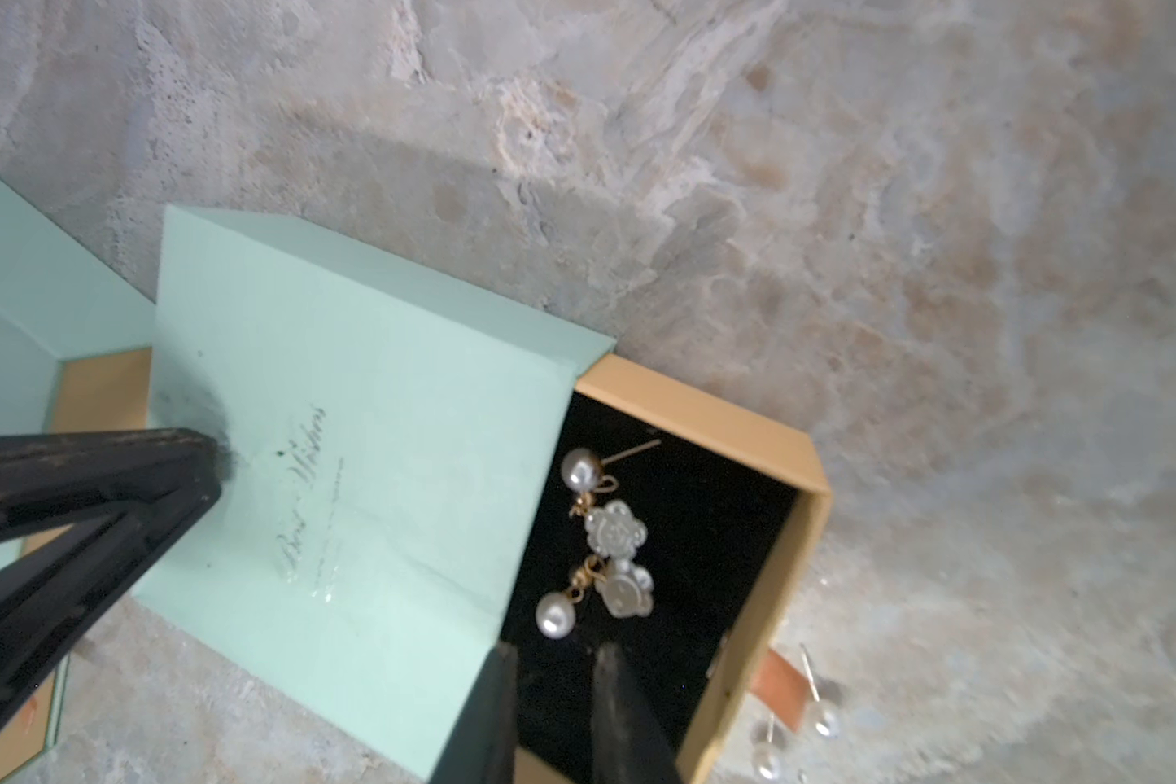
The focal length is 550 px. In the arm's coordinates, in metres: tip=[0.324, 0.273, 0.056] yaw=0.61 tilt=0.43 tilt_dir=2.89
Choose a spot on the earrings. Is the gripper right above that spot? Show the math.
Earrings: pixel (609, 537)
Spot straight below the gripper: (592, 613)
Error right in the image ≈ 0.003 m
Error up in the image ≈ 0.017 m
Image right, in the arm's axes = (cos(yaw), sin(yaw)) = (cos(0.61), sin(0.61)) = (0.820, 0.573)
Image up, in the arm's axes = (-sin(yaw), cos(yaw)) = (-0.573, 0.820)
Move = error right × image right + error up × image up = 0.003 × (0.820, 0.573) + 0.017 × (-0.573, 0.820) = (-0.007, 0.016) m
Target = tip + move = (0.324, 0.273) + (-0.007, 0.016) = (0.317, 0.289) m
Length of the move = √((-0.007)² + 0.016²) = 0.017 m
Lined up (within 0.02 m)? 0.017 < 0.02, so yes
